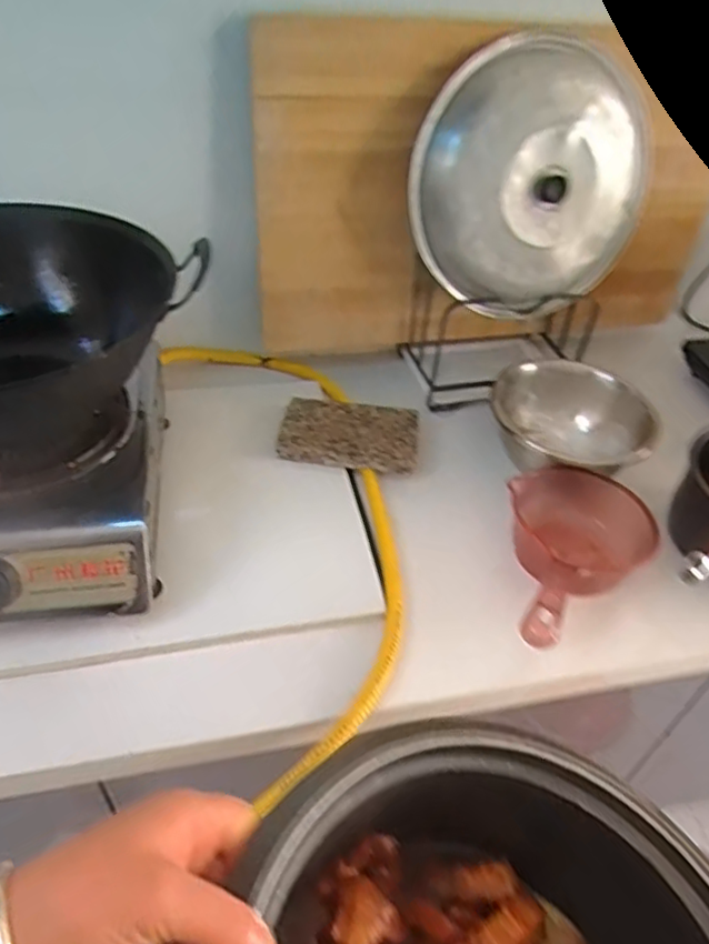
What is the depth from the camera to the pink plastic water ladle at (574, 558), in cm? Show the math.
Edges: (551, 467), (550, 647)
Actual size across the view ≈ 19.7 cm
Size in the image = √((551 - 550)² + (647 - 467)²) = 180 px
Focal length ≈ 670 px
Distance from the camera = focal length × actual size / size in the image = 670 × 19.7 / 180 = 73.3 cm
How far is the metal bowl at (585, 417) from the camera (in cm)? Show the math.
Edges: (493, 415), (658, 415)
Actual size across the view ≈ 22.2 cm
Size in the image = 658 - 493 = 165 px
Distance from the camera = focal length × actual size / size in the image = 670 × 22.2 / 165 = 90.1 cm
